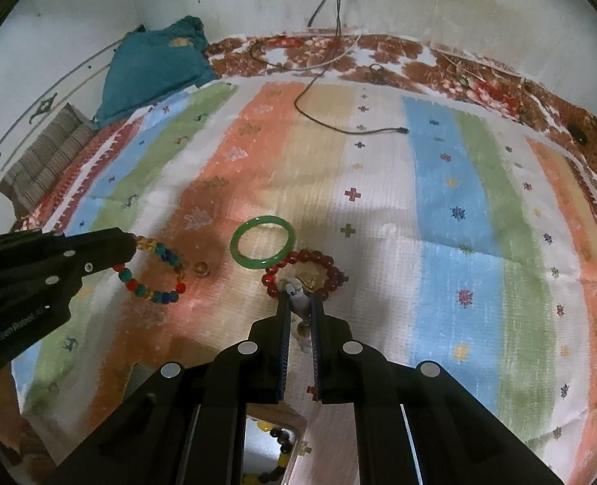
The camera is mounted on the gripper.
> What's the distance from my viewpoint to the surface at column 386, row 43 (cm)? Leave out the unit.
55.0
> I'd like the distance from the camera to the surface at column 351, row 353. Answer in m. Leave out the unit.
0.074
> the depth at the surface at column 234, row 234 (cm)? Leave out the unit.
28.6
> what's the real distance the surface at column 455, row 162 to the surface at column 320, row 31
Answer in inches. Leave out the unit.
26.9
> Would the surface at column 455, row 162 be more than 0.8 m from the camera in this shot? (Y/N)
N.
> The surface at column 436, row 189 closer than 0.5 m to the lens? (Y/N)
Y.
